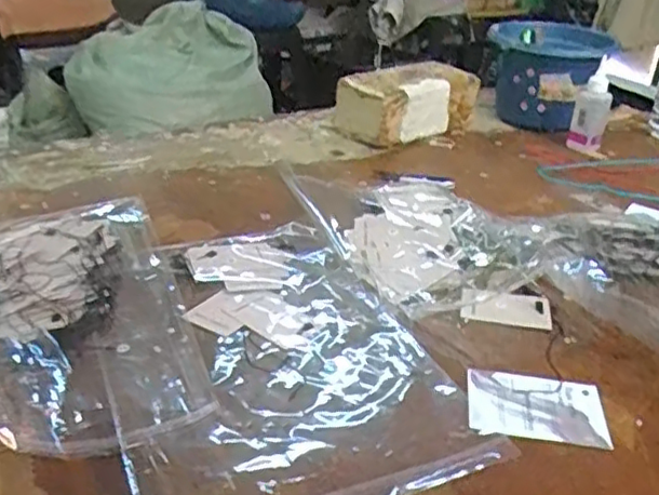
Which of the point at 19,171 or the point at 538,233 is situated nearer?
the point at 538,233

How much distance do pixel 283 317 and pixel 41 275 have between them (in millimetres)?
212

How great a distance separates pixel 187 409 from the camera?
1.623ft

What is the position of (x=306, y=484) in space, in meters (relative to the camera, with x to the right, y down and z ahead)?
(-0.015, 0.154, 0.453)

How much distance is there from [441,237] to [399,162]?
26.0cm

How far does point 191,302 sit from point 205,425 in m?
0.161

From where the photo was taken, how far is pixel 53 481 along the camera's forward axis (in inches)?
17.20

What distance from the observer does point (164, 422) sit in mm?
484

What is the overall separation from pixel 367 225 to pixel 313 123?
34.4 cm

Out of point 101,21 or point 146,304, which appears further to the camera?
point 101,21

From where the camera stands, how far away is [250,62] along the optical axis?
84.75 inches

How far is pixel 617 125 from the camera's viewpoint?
3.645 feet

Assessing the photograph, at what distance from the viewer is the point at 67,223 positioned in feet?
2.231

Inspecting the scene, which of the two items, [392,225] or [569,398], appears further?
[392,225]

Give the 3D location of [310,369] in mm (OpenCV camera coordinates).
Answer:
(-15, 97, 557)

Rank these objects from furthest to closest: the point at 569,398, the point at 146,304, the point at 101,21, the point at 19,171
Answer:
the point at 101,21, the point at 19,171, the point at 146,304, the point at 569,398

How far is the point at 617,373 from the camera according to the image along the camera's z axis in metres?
0.574

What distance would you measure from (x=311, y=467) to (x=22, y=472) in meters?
0.184

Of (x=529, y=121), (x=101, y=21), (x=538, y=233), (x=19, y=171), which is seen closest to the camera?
(x=538, y=233)

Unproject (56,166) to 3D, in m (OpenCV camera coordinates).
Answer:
(-0.332, -0.098, 0.852)

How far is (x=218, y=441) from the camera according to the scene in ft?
1.571

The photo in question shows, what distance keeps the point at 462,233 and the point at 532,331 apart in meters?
0.133

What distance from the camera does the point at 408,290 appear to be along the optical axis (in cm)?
64.3
